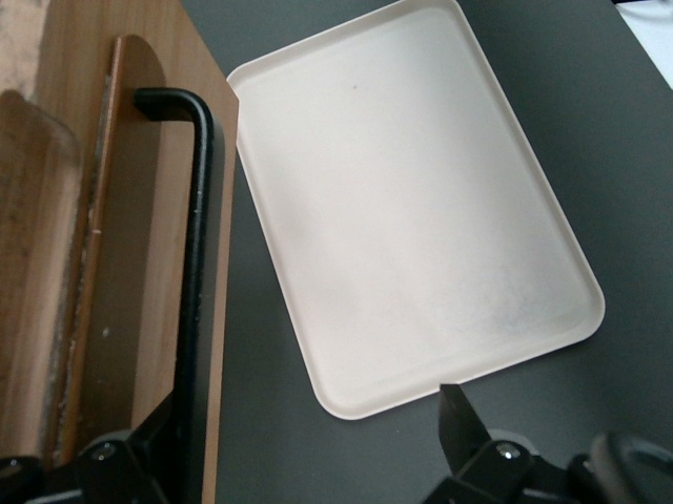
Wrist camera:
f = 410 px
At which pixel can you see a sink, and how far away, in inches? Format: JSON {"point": null, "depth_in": null}
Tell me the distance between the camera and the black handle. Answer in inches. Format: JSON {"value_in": 5}
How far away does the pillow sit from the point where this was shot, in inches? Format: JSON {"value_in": null}
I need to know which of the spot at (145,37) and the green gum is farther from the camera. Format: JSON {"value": null}
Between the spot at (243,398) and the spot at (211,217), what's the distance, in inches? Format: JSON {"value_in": 12}
